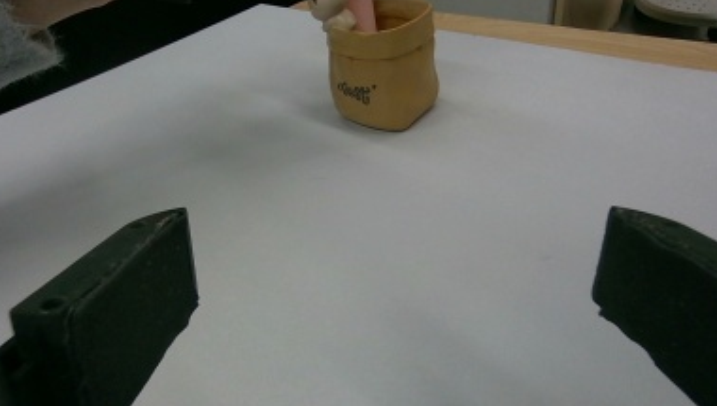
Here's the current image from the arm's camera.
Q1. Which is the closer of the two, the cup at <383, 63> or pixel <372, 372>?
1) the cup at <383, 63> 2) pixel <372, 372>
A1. 2

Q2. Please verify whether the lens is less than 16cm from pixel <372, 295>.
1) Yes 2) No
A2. 2

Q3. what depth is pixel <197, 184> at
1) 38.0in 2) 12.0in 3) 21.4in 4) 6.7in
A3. 2

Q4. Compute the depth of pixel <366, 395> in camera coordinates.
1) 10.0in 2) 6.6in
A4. 2

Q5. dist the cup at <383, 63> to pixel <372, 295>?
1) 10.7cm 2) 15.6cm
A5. 2

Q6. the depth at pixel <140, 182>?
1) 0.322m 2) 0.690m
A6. 1

